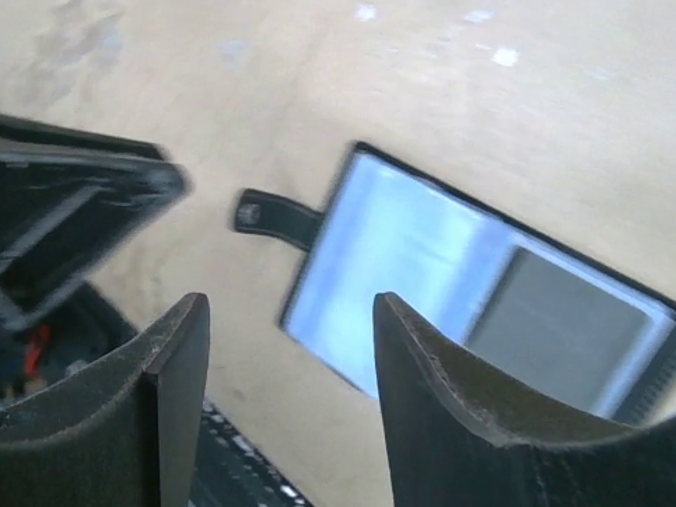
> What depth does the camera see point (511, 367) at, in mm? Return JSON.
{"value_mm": 243}
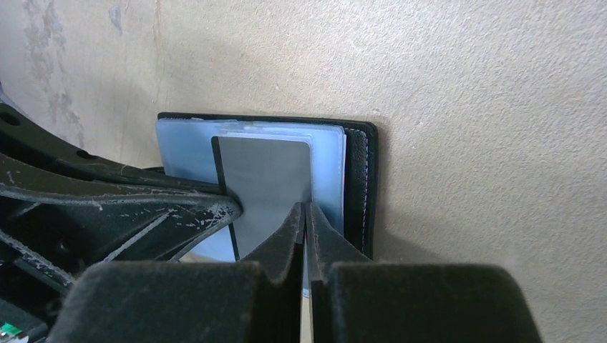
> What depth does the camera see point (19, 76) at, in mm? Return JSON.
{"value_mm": 377}
